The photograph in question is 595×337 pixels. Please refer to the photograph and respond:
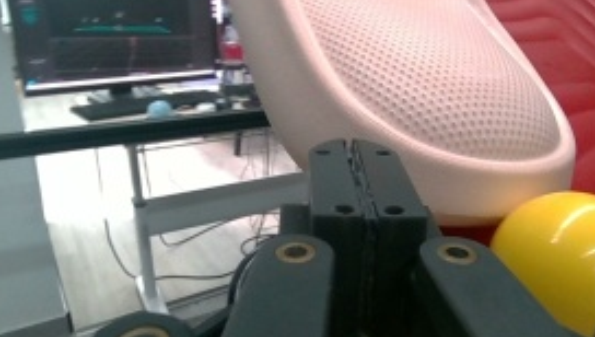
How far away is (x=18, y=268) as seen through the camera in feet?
4.803

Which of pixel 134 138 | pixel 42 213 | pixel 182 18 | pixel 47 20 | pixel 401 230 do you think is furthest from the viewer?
pixel 182 18

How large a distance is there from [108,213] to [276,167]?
0.737 meters

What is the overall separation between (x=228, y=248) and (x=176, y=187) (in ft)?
1.683

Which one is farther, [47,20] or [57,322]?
[57,322]

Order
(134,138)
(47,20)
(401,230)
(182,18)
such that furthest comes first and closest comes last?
(182,18), (47,20), (134,138), (401,230)

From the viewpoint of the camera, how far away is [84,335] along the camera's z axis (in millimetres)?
1581

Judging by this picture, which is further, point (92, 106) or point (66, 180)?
point (66, 180)

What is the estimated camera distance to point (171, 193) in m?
1.736

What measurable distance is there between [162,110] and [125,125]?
297 mm

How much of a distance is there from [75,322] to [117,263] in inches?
16.03

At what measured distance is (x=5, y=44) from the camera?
1319mm

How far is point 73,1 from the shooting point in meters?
1.386

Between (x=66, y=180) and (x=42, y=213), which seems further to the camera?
(x=66, y=180)

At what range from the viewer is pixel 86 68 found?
4.769 ft

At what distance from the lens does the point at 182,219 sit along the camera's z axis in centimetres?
177.0

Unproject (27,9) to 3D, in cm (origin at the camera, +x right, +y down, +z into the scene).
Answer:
(-72.3, -42.4, 132.0)

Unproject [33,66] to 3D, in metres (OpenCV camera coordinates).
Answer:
(-0.731, -0.281, 1.362)

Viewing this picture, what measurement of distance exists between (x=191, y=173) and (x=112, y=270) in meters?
0.522

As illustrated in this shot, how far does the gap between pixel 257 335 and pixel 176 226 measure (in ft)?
5.806

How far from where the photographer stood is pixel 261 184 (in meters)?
1.902

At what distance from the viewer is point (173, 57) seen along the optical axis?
1.623 metres

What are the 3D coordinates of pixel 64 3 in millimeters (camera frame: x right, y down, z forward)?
(-648, -459, 1372)
